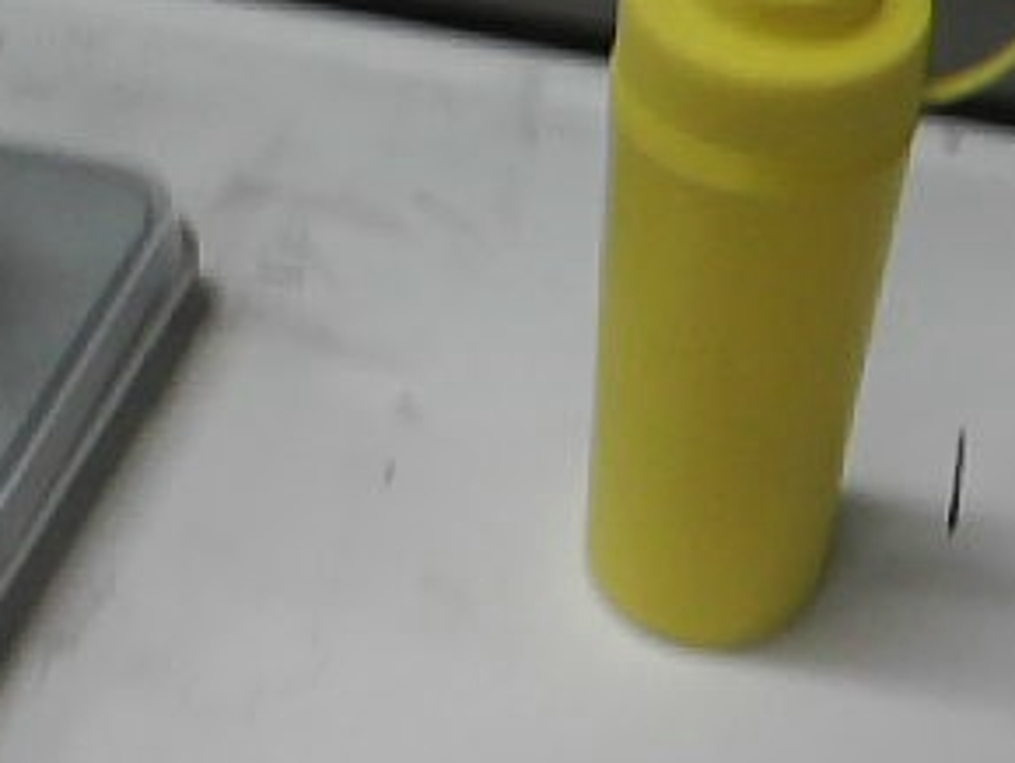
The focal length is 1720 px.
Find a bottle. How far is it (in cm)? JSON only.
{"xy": [768, 61], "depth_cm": 33.1}
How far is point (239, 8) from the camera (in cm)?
60.7
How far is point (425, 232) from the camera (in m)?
0.541
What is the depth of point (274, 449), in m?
0.473
